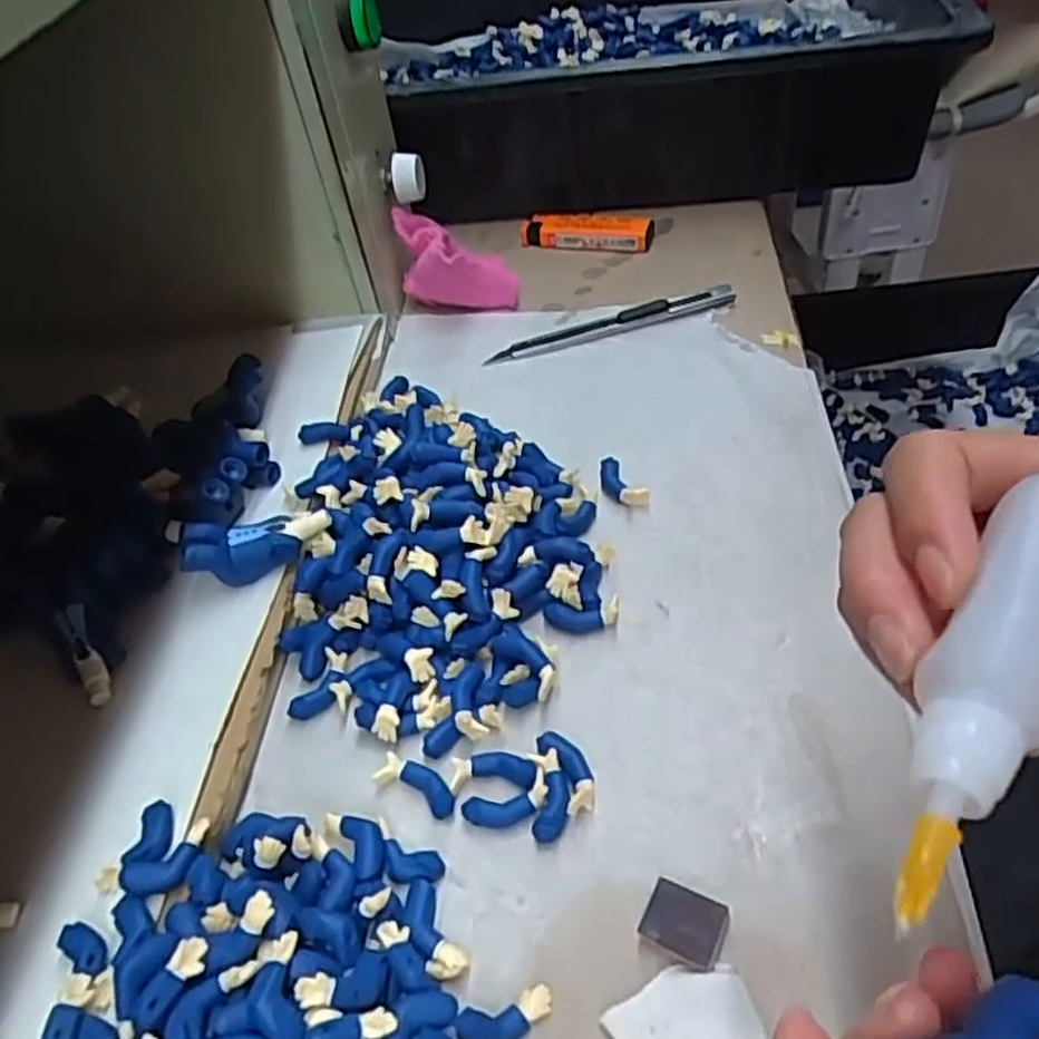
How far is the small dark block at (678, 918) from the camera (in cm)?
24.3
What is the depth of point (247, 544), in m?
0.323
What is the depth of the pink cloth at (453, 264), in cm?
47.3
